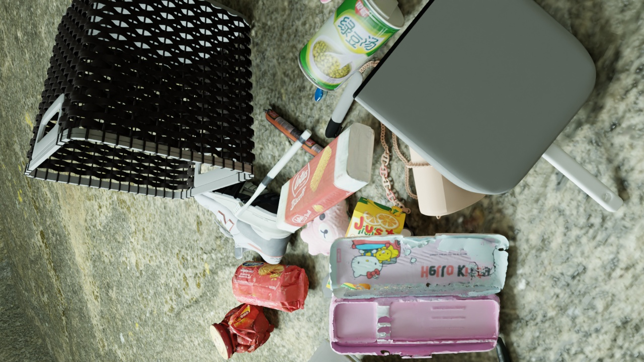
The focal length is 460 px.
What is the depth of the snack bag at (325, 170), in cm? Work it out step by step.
Opposite edges: (277, 226), (374, 140)
Actual size across the view ≈ 17.5 cm
Apparent size = √((374 - 277)² + (226 - 140)²) = 130 px
Distance from the camera = focal length · actual size / apparent size = 460 · 17.5 / 130 = 61.9 cm
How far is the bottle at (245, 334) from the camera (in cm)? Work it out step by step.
Opposite edges: (215, 346), (265, 316)
Actual size across the view ≈ 11.0 cm
Apparent size = √((265 - 215)² + (346 - 316)²) = 58 px
Distance from the camera = focal length · actual size / apparent size = 460 · 11.0 / 58 = 87.2 cm
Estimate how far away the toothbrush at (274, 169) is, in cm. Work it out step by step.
Opposite edges: (310, 130), (235, 216)
Actual size across the view ≈ 17.1 cm
Apparent size = √((310 - 235)² + (216 - 130)²) = 114 px
Distance from the camera = focal length · actual size / apparent size = 460 · 17.1 / 114 = 69.0 cm
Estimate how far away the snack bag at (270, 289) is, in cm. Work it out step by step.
Opposite edges: (232, 277), (307, 293)
Actual size across the view ≈ 13.5 cm
Apparent size = √((307 - 232)² + (293 - 277)²) = 77 px
Distance from the camera = focal length · actual size / apparent size = 460 · 13.5 / 77 = 80.6 cm
